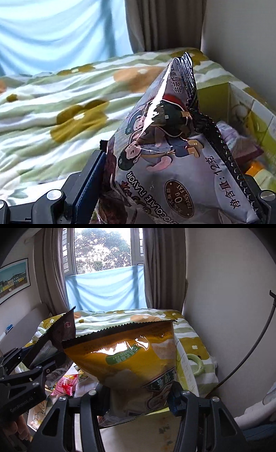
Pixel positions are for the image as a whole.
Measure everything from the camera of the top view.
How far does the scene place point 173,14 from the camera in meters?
1.387

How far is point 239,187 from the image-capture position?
7.2cm

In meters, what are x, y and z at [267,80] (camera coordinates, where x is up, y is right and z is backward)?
(0.161, 0.665, -0.925)

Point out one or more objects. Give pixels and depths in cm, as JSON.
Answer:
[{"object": "open green cardboard box", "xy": [216, 98], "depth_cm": 47.6}]

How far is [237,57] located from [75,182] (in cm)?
126.6

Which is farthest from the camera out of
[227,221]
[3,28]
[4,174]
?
[3,28]

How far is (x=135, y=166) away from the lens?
0.086m

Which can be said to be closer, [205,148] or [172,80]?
[205,148]

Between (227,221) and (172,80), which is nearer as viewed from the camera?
(227,221)

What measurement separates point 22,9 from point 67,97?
32.17 inches

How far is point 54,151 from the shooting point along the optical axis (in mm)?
787

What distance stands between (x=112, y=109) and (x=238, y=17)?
86.1 centimetres

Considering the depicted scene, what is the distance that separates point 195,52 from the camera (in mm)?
1349

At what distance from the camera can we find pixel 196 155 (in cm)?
8.1

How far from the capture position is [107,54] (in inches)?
60.37

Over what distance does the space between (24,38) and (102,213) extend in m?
1.538

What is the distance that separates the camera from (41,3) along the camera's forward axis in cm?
121.9

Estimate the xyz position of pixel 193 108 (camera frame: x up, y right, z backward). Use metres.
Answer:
(0.002, 0.027, -0.098)
